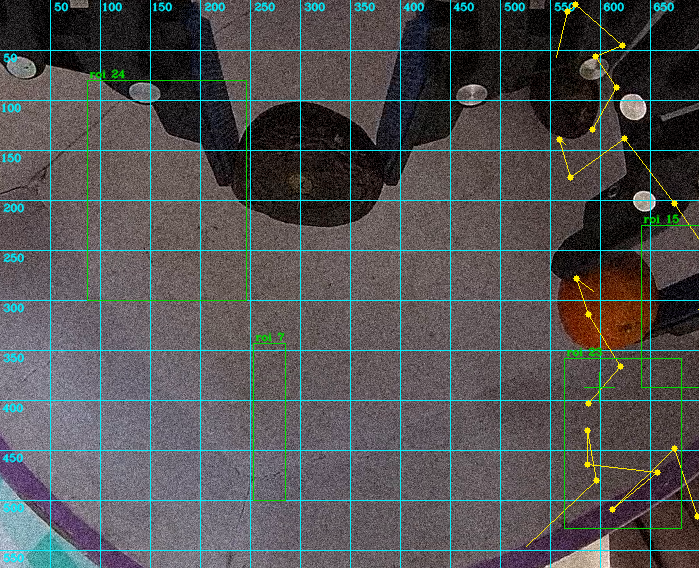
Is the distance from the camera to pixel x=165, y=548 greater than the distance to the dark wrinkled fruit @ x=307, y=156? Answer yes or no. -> yes
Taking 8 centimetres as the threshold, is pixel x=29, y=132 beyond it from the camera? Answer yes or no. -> yes
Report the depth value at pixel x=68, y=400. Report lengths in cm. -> 17 centimetres
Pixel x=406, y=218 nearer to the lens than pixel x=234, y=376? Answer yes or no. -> yes
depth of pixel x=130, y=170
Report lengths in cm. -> 19 centimetres
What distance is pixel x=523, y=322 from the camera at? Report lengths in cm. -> 22 centimetres
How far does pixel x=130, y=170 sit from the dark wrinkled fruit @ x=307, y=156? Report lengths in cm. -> 13 centimetres
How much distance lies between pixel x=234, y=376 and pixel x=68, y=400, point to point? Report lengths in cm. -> 10 centimetres
